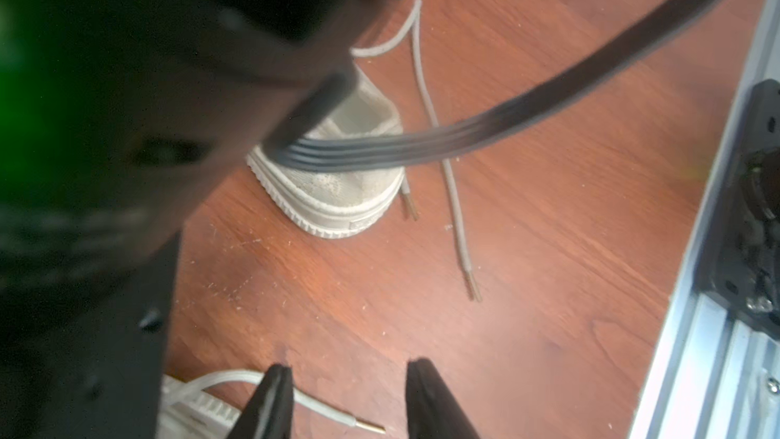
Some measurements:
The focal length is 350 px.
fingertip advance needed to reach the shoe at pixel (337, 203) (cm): 9
